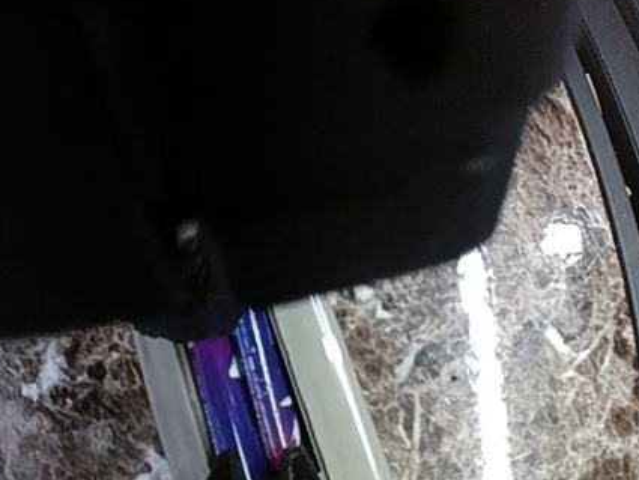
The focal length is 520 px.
From the camera, how far is the spot at pixel (x=20, y=435), in cm? A rough figure will do. Leave out the unit.
Answer:
12
Estimate depth: the spot at pixel (x=531, y=247). (Unit: cm) A rough figure will do. Leave out the unit.
Answer:
14
Where along the depth axis is the spot at pixel (x=420, y=426), counting from the camera, in cm? A rough figure will do. Leave out the unit.
Answer:
13
Estimate, in the real 3D scene, the distance from the spot at pixel (x=561, y=220) to the spot at pixel (x=420, y=426). (Unit: cm) A rough figure will do. Leave out the unit.
Answer:
7
Say the depth of the spot at pixel (x=35, y=345). (Unit: cm) A rough figure will do. Leave out the unit.
Answer:
13
From the camera, how far is the spot at pixel (x=561, y=220), in cm? A rough figure will do. Leave out the unit.
Answer:
14
What distance separates the spot at pixel (x=531, y=247) from the spot at pixel (x=20, y=435), in cm? A rough figure will do. Leave out the unit.
Answer:
16
In three-dimensional space, how far apart are the spot at pixel (x=42, y=348) and the spot at pixel (x=357, y=407), in cm? A rough figure will do. Leave out the unit.
Answer:
9
